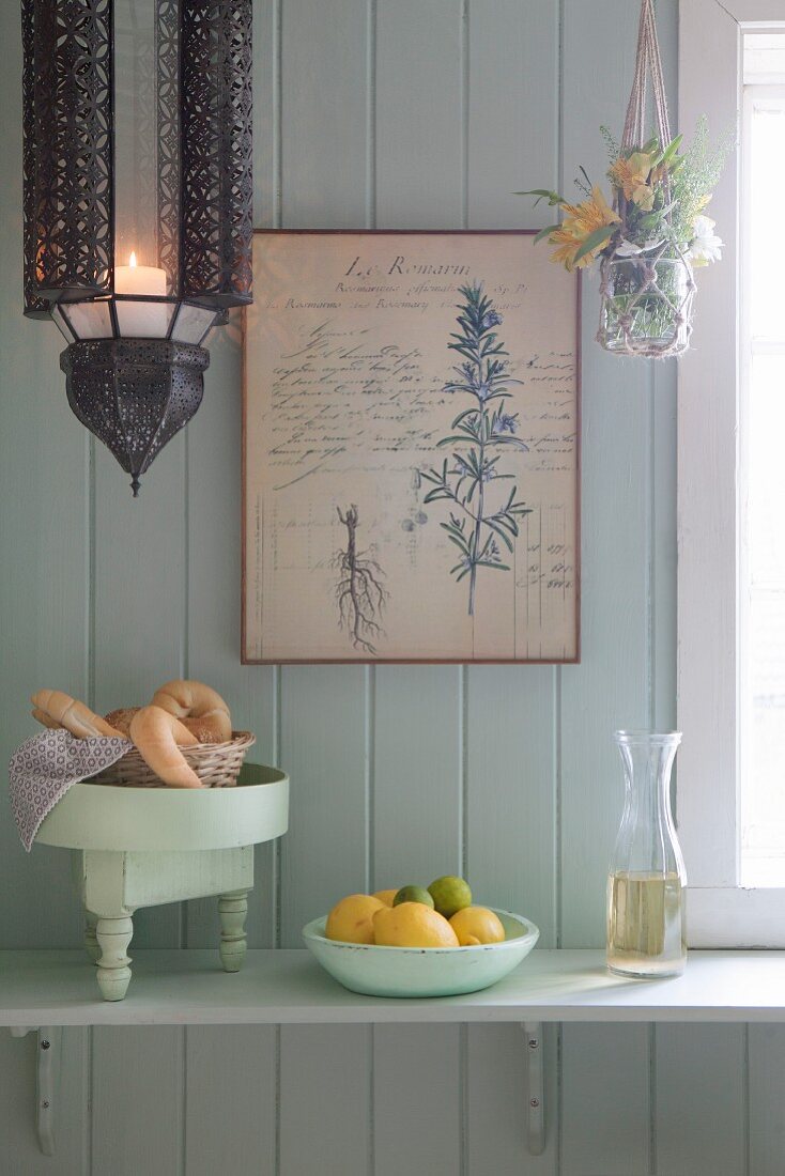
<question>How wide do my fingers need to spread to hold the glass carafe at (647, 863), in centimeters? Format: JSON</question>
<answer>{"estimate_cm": 7.8}</answer>
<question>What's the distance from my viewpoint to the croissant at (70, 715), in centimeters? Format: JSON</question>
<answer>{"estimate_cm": 184.8}</answer>
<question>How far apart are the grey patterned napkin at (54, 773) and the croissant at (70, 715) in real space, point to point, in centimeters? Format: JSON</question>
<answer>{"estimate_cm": 6.6}</answer>
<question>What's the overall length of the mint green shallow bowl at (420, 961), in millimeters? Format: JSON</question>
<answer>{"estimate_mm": 222}</answer>
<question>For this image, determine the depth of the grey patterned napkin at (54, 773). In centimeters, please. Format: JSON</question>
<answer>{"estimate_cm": 182.2}</answer>
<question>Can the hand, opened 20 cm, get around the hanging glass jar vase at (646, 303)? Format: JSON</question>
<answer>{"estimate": true}</answer>
